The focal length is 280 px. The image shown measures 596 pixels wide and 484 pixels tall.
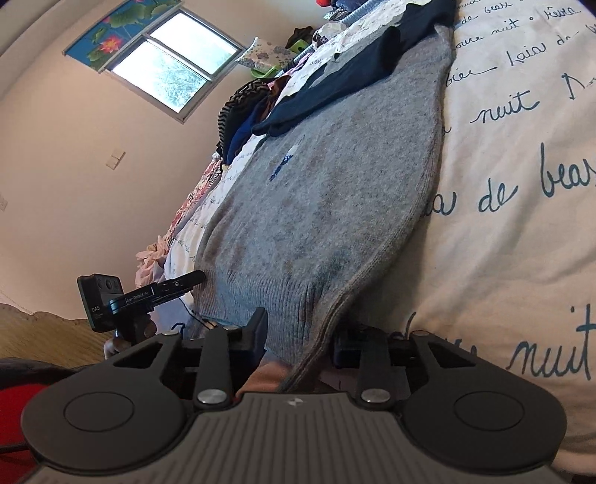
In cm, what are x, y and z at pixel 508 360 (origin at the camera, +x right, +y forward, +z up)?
(7.2, 6.8, -3.8)

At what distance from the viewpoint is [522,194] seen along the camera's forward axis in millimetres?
86

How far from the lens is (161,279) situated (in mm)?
865

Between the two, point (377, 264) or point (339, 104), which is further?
point (339, 104)

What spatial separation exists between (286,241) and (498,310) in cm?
17.1

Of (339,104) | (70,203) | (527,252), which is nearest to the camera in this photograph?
(527,252)

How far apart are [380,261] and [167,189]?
2.31 m

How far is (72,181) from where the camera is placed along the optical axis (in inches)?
65.72

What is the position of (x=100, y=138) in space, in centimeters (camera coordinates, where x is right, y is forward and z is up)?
(-160.6, 175.6, 91.0)

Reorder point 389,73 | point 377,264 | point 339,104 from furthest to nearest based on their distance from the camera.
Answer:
point 339,104
point 389,73
point 377,264

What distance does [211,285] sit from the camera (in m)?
0.34

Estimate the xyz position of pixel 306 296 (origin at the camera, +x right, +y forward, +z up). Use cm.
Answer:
(0.6, 16.3, -2.8)

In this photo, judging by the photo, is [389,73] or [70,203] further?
[70,203]

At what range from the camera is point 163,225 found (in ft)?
6.90

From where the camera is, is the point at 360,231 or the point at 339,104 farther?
the point at 339,104

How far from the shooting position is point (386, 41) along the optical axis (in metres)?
0.26

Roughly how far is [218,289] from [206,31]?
10.032 ft

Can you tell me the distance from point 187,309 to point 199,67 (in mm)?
2572

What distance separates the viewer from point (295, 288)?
17.8cm

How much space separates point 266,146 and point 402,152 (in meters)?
0.39

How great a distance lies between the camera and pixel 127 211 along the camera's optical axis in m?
1.95

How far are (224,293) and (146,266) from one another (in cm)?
110.0

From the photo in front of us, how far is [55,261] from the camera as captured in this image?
1631mm
